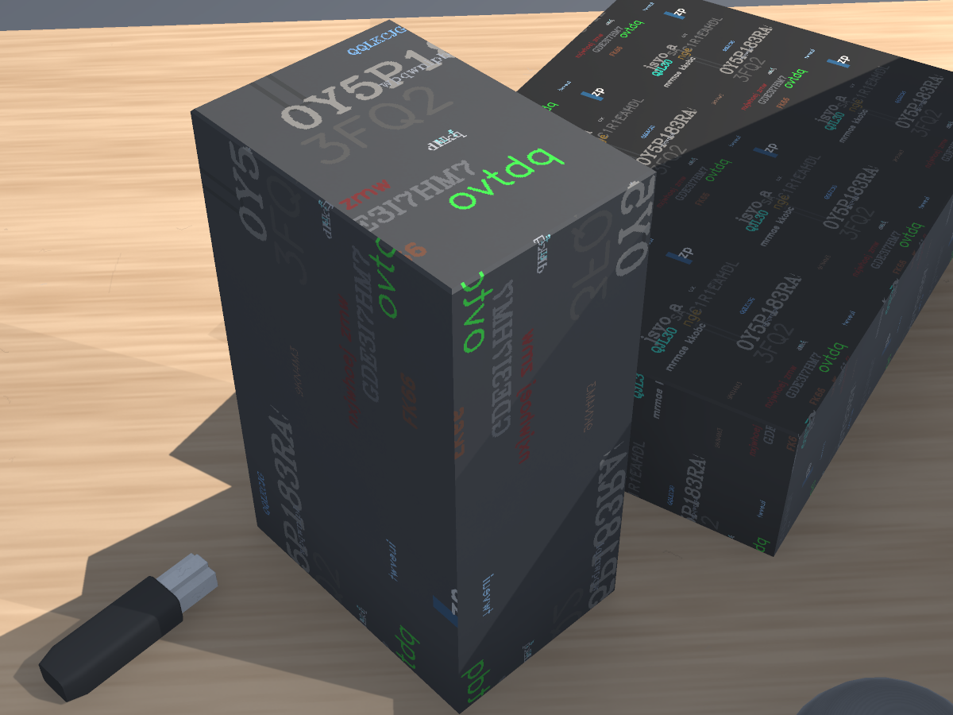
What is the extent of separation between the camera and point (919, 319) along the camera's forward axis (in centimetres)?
54.4

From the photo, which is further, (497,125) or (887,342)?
(887,342)

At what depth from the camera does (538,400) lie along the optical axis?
357mm

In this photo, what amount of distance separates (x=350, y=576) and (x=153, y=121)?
0.294 meters

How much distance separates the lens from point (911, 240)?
1.606 ft

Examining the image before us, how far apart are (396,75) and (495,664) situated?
17.0 cm

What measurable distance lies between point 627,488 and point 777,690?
8.6 centimetres

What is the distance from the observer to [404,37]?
0.386 metres

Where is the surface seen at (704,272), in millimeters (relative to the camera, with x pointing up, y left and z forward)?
(28, -75, 477)

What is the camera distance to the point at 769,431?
1.402 ft

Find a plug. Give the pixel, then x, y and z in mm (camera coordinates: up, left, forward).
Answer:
(125, 628), at (-80, 103, 426)

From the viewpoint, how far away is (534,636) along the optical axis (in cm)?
42.6

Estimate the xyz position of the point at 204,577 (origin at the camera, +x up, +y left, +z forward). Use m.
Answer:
(-0.068, 0.084, 0.443)

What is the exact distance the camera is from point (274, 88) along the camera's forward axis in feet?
1.206

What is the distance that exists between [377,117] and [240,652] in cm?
17.3

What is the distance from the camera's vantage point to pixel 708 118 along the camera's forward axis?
0.544 metres

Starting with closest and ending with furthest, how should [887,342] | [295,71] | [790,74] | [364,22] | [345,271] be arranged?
[345,271]
[295,71]
[887,342]
[790,74]
[364,22]

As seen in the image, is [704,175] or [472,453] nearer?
[472,453]
